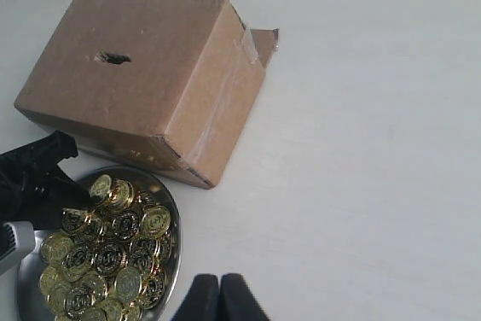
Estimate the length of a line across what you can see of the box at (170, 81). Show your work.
Physical size ≈ 21.6 cm
Edges: (55, 32), (248, 115)
Apparent size = √((248 − 55)² + (115 − 32)²) = 210 px
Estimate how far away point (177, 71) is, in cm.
34.4
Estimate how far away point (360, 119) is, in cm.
38.2
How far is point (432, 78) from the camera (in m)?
0.37
